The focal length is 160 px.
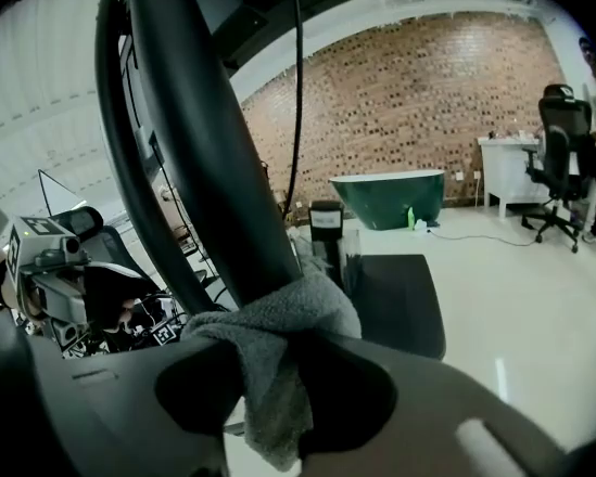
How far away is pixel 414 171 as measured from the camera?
177.1 cm

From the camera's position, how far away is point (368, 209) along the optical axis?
70.01 inches

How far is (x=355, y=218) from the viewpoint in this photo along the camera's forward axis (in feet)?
8.143

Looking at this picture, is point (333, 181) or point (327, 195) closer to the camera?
point (333, 181)

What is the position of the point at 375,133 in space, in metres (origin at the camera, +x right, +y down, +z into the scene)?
(1.006, -1.335, 1.841)

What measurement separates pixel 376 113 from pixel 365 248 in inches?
66.67

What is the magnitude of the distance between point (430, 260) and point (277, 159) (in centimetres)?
250.0

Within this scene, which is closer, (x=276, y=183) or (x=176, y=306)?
(x=176, y=306)

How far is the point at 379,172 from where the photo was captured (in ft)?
6.732

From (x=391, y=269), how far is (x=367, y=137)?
7.404 feet

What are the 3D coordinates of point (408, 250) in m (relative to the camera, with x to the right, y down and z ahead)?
(0.963, 0.099, 1.301)

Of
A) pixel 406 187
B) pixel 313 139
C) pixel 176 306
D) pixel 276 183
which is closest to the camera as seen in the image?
pixel 176 306

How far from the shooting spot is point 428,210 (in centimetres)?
152.5

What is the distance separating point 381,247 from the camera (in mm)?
1516

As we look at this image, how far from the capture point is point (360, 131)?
189.9 cm

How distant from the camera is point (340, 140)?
2.067m

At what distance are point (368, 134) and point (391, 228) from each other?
4.023 feet

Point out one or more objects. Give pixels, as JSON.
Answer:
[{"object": "cloth", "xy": [275, 349]}]
